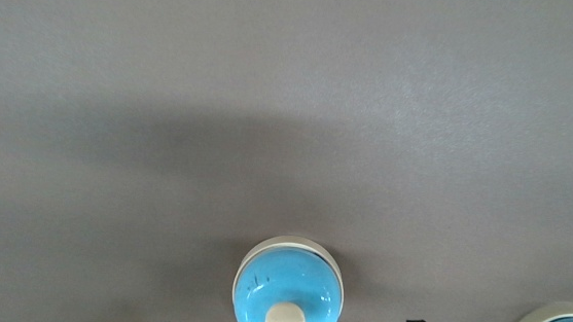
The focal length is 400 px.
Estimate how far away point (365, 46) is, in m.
0.216
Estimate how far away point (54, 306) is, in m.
0.240
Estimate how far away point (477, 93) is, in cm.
21.8
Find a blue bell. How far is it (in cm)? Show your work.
Location: (288, 295)
Endpoints: (231, 295), (344, 295)
Size in pixels = 344 - 231 = 113 px
True size ≈ 6.1 cm
Distance from the camera = focal length * true size / size in pixels = 400 * 6.1 / 113 = 21.6 cm
